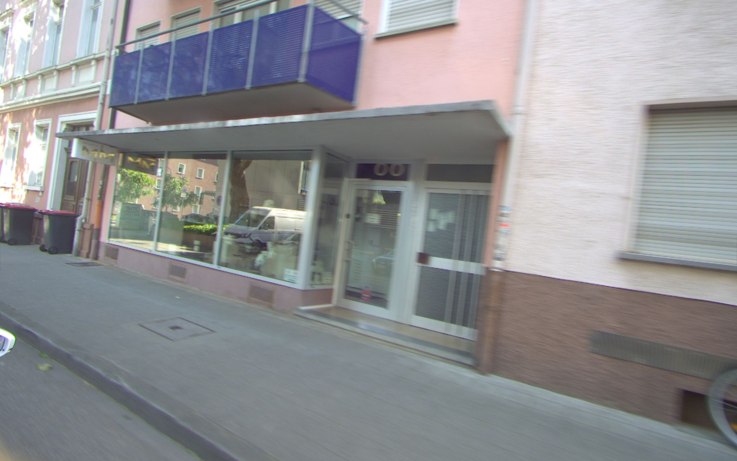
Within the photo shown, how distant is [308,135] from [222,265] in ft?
10.2

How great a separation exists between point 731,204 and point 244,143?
6266 mm

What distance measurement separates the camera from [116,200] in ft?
29.7

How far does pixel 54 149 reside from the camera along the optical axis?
10967 mm

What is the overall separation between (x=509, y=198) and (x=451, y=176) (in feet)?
4.75

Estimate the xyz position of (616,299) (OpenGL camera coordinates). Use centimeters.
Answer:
(242, -55, -371)

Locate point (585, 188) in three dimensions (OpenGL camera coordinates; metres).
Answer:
(2.24, 0.53, -3.93)

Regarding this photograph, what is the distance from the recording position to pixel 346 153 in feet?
20.1

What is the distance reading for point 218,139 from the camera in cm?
634

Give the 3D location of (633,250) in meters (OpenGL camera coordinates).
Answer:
(2.66, -0.09, -3.81)

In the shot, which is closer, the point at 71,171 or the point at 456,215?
the point at 456,215

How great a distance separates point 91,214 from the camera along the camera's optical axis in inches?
376

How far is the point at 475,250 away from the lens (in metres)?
5.31

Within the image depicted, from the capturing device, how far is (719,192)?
3488 millimetres

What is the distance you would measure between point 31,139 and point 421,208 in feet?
44.0

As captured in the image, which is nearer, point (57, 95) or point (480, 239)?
point (480, 239)

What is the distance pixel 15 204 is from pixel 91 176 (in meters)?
4.17

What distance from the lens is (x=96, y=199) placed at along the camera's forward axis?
941 cm

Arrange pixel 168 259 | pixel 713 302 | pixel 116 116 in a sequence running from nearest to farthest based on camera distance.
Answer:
pixel 713 302 < pixel 168 259 < pixel 116 116

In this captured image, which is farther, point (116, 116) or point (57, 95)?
point (57, 95)

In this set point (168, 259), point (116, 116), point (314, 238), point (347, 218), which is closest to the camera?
point (314, 238)

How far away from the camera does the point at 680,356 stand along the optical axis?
3.43 metres

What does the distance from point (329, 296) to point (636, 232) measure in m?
4.34
